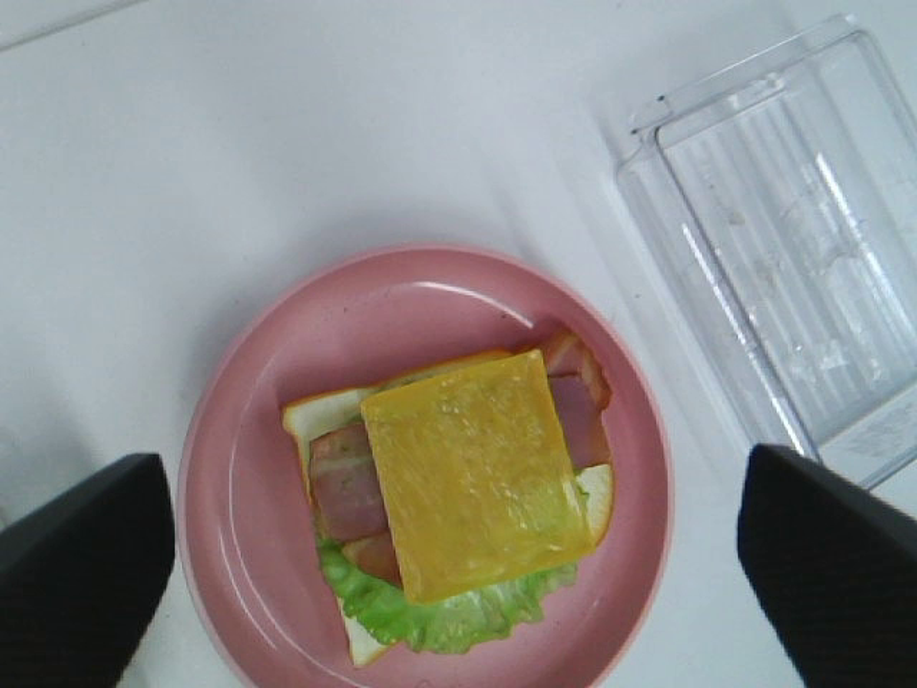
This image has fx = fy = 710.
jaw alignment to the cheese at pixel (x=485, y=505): 0.6 inches right; 4.3 inches down
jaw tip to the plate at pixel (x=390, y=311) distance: 8.1 inches
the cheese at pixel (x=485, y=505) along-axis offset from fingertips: 5.8 inches
